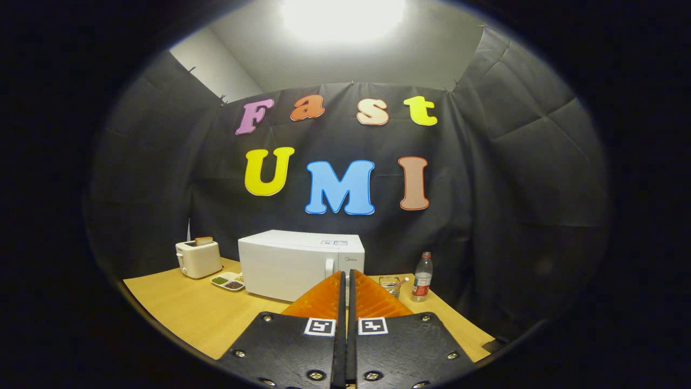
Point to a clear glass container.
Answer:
[390, 284]

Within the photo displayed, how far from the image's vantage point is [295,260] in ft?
1.513

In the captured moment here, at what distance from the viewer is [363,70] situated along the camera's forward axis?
1.633 meters

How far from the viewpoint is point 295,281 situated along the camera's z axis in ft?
1.513

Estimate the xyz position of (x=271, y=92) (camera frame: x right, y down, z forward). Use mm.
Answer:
(-575, -919, 960)

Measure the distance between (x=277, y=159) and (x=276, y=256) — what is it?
63.3 cm

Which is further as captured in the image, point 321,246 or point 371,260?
point 371,260

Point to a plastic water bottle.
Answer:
(422,276)

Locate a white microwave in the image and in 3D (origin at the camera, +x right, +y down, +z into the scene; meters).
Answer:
(294, 262), at (-0.159, 0.199, 0.461)

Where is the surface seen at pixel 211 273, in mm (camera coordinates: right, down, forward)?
(-629, 375, 546)

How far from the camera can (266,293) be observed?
1.528ft

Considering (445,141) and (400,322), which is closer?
(400,322)

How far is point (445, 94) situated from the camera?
2.775ft

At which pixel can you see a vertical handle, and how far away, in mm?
[328, 270], 440 mm

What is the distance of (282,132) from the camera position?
0.907 m

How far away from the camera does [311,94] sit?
3.089 feet

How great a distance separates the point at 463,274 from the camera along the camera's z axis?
660mm

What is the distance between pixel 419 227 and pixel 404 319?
0.782m

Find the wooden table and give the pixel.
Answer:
(178, 308)

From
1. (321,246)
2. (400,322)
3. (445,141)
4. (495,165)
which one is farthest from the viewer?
(445,141)

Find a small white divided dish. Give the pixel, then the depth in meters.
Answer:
(228, 281), 0.518 meters

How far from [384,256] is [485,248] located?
0.480m

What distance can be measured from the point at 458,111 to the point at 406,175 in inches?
24.09
